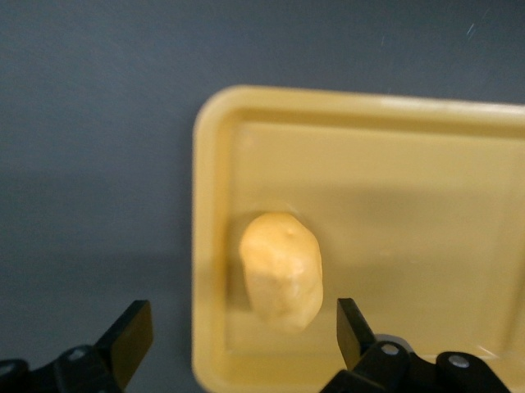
how wide the potato at pixel (280, 251) is, in mm? A rough figure will do.

The real width of the potato at pixel (280, 251) is roughly 59 millimetres.

what length is the potato at pixel (280, 251)
Report lengths in mm. A rough figure will do.

The actual length of the potato at pixel (280, 251) is close to 93 millimetres.

How much distance separates the camera from the potato at pixel (280, 251), in mm? A rough figure will do.

The camera's distance to the potato at pixel (280, 251) comes out to 230 millimetres.

